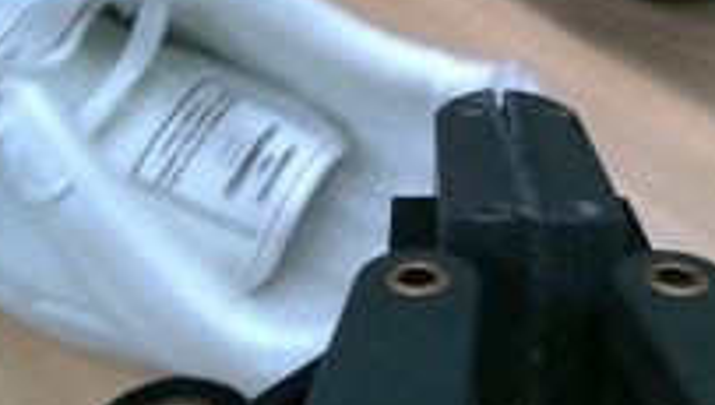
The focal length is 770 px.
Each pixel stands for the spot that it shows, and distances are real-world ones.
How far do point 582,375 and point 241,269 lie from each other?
12.4 centimetres

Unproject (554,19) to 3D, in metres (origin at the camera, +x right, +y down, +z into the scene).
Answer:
(0.070, -0.065, 0.260)

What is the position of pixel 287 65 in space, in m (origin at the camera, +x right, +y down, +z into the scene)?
(-0.017, -0.034, 0.189)

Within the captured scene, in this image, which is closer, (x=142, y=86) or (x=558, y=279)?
(x=558, y=279)

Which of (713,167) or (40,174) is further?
(713,167)

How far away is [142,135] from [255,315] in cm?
5.4

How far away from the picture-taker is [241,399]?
0.208ft

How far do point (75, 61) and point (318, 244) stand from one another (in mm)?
77

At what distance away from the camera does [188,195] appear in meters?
0.20

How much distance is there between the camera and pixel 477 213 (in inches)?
3.21

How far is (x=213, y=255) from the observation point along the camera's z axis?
0.642 ft

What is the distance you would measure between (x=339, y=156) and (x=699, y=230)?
101 mm

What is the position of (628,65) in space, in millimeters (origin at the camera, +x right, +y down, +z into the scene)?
(89, -45, 241)

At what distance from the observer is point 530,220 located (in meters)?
0.08

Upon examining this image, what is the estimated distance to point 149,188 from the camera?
7.78 inches

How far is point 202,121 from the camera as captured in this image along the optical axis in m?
0.20

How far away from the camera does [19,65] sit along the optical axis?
7.66 inches

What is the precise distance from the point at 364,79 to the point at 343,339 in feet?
0.39

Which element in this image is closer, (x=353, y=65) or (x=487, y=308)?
(x=487, y=308)

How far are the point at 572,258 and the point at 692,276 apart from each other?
0.040 ft

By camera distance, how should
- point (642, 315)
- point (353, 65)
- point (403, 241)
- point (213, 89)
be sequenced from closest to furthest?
point (642, 315) → point (403, 241) → point (353, 65) → point (213, 89)

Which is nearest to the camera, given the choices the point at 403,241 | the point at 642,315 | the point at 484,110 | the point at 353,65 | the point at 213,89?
the point at 642,315

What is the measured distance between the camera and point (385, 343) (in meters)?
0.07
